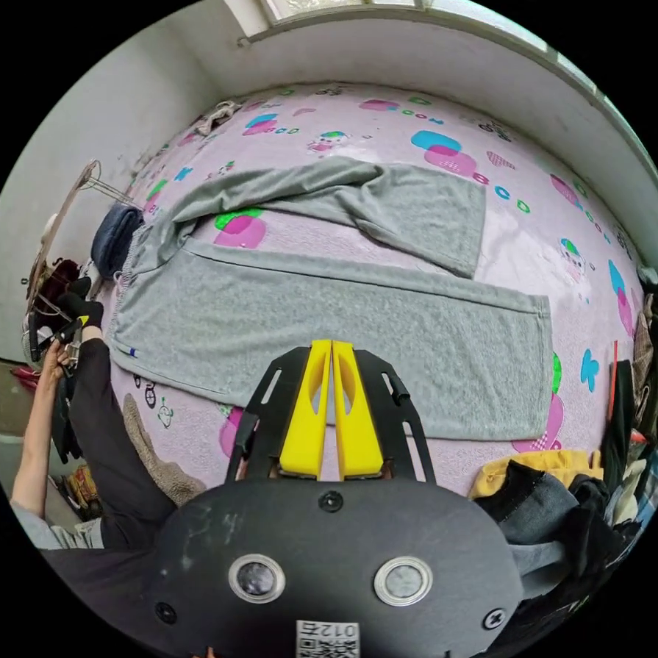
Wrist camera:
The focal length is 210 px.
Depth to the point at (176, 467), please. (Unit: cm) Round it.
about 24 cm
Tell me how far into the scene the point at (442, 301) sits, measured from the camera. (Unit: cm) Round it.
about 23 cm
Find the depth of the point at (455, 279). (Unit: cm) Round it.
about 24 cm
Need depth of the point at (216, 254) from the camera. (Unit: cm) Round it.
about 32 cm
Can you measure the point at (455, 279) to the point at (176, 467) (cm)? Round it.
about 51 cm
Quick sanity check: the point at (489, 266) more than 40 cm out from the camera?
no
